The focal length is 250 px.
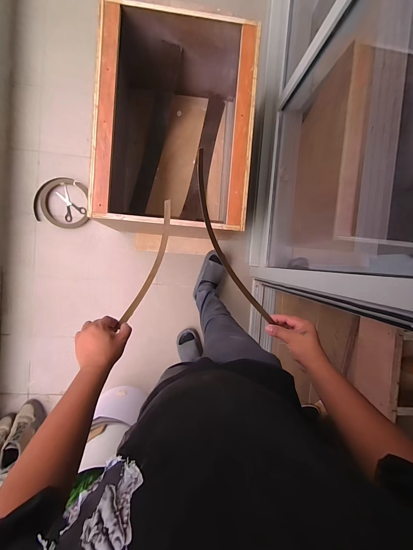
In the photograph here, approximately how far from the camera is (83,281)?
4.216ft

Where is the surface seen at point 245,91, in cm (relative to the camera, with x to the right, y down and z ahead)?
(13.2, -62.3, 85.4)

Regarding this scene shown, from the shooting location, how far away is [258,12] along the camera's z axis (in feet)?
3.877

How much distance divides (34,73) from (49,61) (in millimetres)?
89

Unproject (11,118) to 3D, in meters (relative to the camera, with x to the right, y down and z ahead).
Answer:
(-0.850, -0.682, 1.094)

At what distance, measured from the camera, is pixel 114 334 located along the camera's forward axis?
0.503 metres

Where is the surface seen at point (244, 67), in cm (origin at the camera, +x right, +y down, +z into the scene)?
(12.6, -69.8, 84.7)

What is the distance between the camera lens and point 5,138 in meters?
1.091

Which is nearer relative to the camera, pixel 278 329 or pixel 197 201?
pixel 278 329

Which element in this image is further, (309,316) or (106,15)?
(309,316)

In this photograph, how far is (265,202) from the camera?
1117mm

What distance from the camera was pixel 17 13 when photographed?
105.2cm

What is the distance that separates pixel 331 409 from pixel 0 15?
1.777 m

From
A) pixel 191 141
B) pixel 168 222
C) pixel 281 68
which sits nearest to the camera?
pixel 168 222

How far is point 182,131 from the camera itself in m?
1.229

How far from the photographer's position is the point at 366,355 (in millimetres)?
1053

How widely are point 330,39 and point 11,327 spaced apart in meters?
1.682

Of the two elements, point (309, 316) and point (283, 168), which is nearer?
point (283, 168)

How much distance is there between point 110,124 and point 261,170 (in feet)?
2.110

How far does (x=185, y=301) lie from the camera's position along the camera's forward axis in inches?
51.80

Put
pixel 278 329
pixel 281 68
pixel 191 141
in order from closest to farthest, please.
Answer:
pixel 278 329 → pixel 281 68 → pixel 191 141

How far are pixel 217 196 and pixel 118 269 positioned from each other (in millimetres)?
627

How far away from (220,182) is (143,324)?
2.672ft
